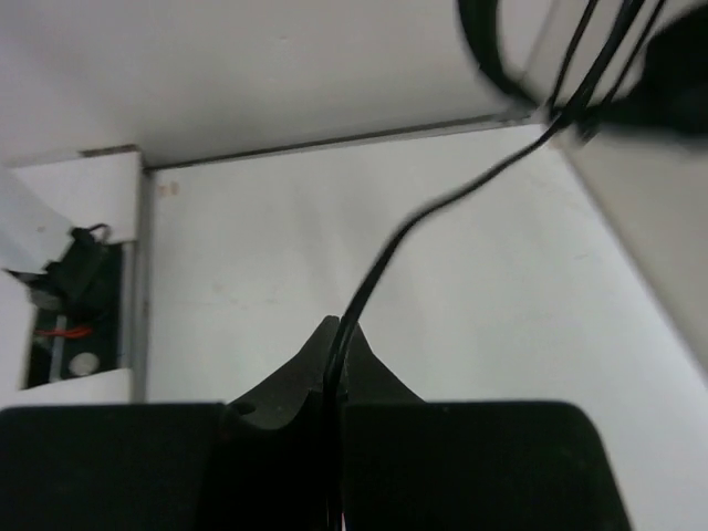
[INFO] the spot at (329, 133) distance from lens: 846 mm.
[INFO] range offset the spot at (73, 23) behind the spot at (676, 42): 426 mm.
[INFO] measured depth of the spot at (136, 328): 573 mm.
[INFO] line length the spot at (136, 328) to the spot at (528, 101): 539 mm.
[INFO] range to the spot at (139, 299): 598 mm.
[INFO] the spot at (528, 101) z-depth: 231 mm.
